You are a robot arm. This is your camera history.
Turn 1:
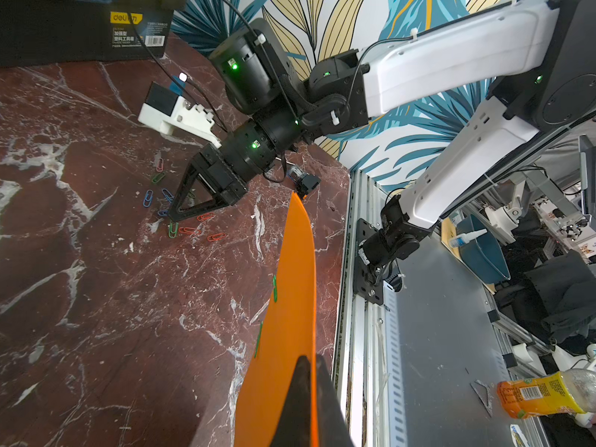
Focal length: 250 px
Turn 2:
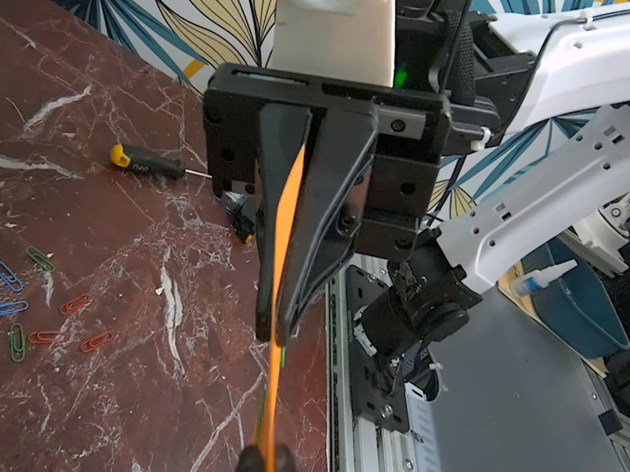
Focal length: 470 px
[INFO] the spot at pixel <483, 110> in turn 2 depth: 28 cm
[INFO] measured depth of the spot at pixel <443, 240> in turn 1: 81 cm
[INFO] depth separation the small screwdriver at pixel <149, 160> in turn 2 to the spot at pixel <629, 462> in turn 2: 29 cm
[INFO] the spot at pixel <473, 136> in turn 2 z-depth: 29 cm
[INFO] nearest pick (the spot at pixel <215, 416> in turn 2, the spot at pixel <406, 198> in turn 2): The spot at pixel <406, 198> in turn 2
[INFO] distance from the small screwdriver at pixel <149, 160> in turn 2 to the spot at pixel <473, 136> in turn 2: 36 cm
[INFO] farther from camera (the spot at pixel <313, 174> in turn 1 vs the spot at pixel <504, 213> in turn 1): The spot at pixel <504, 213> in turn 1
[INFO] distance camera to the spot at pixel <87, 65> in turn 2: 57 cm
